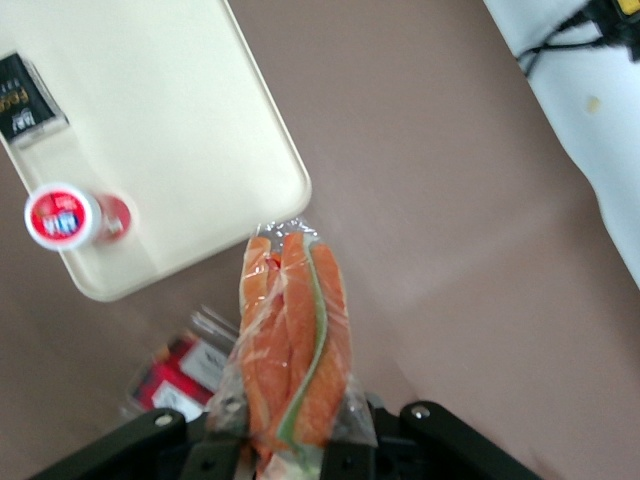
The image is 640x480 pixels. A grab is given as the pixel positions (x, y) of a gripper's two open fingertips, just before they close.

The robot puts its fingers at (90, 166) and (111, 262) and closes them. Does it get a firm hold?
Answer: Yes

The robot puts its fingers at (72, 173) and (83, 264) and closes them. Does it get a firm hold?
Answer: Yes

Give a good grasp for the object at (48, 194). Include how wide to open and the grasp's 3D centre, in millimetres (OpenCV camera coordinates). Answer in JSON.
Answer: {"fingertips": [[77, 259], [80, 176]], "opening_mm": 76, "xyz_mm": [-224, -21, 348]}

